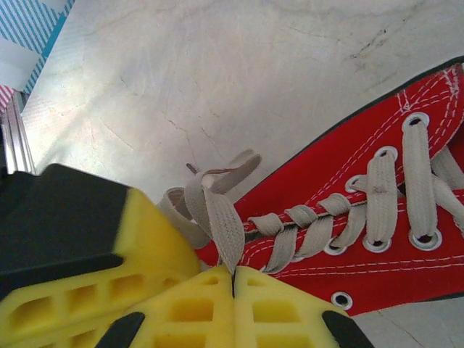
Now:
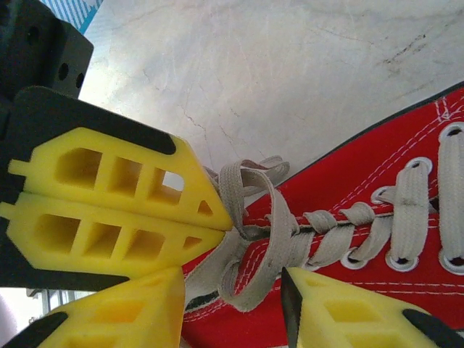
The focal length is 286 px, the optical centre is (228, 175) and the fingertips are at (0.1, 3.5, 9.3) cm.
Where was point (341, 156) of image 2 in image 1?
[316, 150]
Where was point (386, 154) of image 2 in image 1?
[356, 145]
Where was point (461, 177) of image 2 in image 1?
[423, 163]
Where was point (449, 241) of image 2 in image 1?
[417, 222]
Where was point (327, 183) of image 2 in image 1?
[306, 178]
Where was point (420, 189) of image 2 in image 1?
[388, 177]
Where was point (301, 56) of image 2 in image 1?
[273, 55]
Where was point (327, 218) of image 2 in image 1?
[308, 213]
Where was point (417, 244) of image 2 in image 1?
[389, 227]
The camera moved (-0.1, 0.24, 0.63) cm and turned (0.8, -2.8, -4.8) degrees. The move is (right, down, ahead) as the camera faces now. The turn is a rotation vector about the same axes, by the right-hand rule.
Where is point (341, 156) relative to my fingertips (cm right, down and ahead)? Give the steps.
In image 1: (316, 150)
Lens distortion: small
Without the rotation = (316, 150) rotated by (-0.8, 2.8, 4.8) degrees = (333, 162)
Parallax in x = 333 - 341 = -8 px, too small to triangulate
Depth by eye ≈ 13.2 cm
Right of the camera = (x - centre x) * depth / focal length = (341 - 228) * 13.2 / 286 = 5.2 cm
Down from the camera = (y - centre y) * depth / focal length = (156 - 175) * 13.2 / 286 = -0.9 cm
From the fingertips = (right, down, depth) - fingertips = (5.2, -0.9, 13.2) - (0.1, 3.5, 9.3) = (5.1, -4.4, 3.9) cm
If I closed now, would that point be between the fingertips? no
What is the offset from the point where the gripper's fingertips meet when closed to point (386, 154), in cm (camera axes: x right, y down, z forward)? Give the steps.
In image 1: (356, 145)
Lens distortion: small
Without the rotation = (356, 145) rotated by (-0.8, 2.8, 4.8) degrees = (375, 160)
Parallax in x = 375 - 386 = -11 px
Pixels from centre = 375 - 228 = 147 px
Depth = (focal length * move right - pixels from centre * move ahead) / parallax = (286 * (-0.1) - 147 * 0.63) / (-11) = (-28.6 - 92.61) / (-11) = -121.21 / (-11) = 11.0 cm
Right of the camera = (x - centre x) * depth / focal length = (386 - 228) * 11.0 / 286 = 6.1 cm
Down from the camera = (y - centre y) * depth / focal length = (154 - 175) * 11.0 / 286 = -0.8 cm
From the fingertips = (right, down, depth) - fingertips = (6.1, -0.8, 11.0) - (0.1, 3.5, 9.3) = (6.0, -4.3, 1.7) cm
If I closed now, would that point be between the fingertips? no
